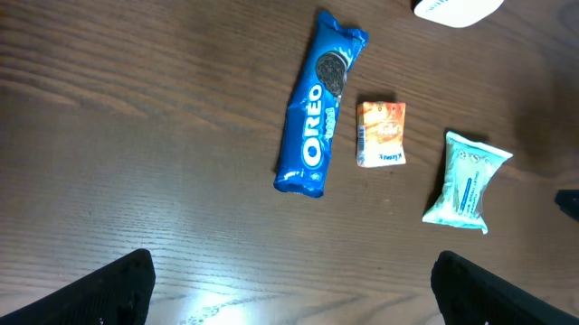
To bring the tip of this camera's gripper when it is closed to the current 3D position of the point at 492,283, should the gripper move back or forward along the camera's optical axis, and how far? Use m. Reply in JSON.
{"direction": "back", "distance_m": 0.025}

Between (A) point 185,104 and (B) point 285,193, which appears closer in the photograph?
(A) point 185,104

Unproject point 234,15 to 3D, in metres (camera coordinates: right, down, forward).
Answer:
(-0.060, -0.155, 0.306)

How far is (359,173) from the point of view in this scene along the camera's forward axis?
1.192 ft

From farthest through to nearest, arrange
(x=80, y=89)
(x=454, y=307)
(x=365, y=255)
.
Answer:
1. (x=365, y=255)
2. (x=80, y=89)
3. (x=454, y=307)

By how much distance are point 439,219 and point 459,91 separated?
6.91 inches

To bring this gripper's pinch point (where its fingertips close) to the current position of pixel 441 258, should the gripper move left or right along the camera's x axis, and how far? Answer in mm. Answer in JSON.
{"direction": "right", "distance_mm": 48}

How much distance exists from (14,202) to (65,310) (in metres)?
0.29

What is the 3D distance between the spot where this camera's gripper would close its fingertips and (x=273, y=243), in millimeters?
252

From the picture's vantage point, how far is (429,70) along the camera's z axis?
1.244 ft

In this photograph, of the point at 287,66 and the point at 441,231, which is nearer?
the point at 287,66

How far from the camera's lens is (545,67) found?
437mm

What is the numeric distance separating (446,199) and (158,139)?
345mm

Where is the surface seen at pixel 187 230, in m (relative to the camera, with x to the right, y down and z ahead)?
(-0.111, 0.072, 0.312)

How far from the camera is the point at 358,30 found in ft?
1.05

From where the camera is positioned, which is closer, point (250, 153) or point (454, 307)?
point (454, 307)

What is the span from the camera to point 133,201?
0.965 ft

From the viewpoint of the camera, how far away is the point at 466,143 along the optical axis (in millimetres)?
384

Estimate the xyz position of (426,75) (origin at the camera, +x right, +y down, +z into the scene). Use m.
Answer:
(0.174, -0.114, 0.379)

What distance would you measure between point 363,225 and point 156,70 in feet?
0.96

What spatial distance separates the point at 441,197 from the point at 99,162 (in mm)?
393

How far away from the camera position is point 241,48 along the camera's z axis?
1.020ft

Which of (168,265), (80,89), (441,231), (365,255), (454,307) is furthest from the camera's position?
(441,231)

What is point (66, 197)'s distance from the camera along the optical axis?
277 millimetres

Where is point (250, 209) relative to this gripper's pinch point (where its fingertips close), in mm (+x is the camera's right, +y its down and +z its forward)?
(-46, 18, 233)

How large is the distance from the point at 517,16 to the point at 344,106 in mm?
301

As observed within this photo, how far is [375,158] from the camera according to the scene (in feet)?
1.10
